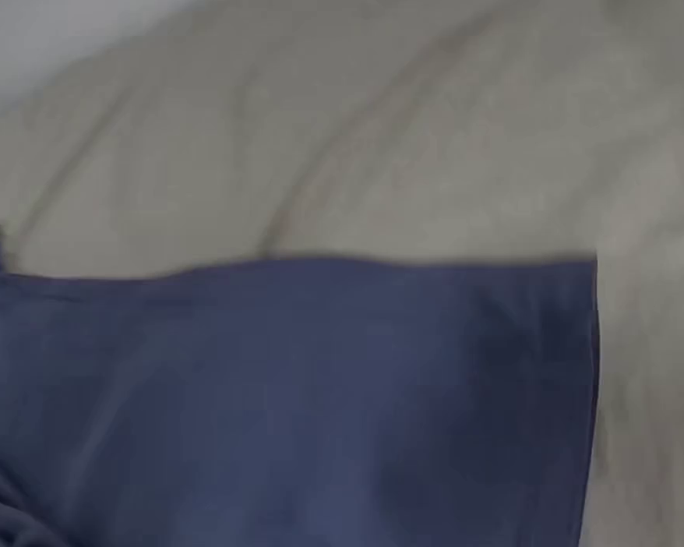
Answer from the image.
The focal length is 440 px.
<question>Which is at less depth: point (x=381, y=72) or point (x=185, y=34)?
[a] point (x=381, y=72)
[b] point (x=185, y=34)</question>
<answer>a</answer>
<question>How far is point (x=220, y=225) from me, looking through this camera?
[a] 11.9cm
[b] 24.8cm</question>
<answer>b</answer>
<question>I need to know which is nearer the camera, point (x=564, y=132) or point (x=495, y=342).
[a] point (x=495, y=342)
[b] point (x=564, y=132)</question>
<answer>a</answer>
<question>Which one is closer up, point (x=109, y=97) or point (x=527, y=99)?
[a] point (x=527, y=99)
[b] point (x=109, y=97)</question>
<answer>a</answer>
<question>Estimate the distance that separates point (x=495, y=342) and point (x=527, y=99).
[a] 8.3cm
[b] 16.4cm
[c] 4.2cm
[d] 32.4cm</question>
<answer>b</answer>
